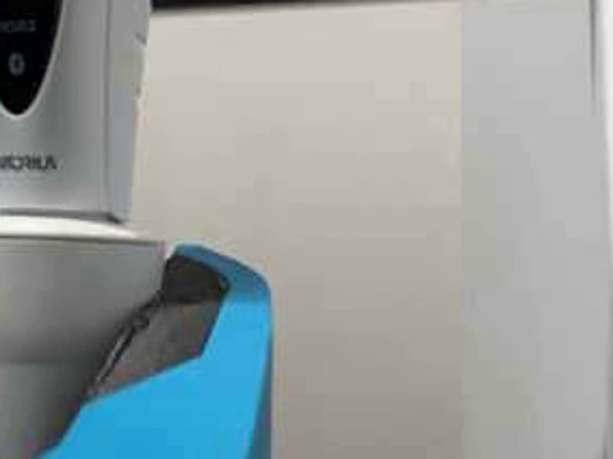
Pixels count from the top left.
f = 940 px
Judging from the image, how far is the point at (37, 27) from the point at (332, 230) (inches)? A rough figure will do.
31 in
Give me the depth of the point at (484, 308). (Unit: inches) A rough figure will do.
20 in
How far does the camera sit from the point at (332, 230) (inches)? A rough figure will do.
36 in
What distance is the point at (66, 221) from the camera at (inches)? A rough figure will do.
5 in
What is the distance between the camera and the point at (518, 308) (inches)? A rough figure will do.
17 in
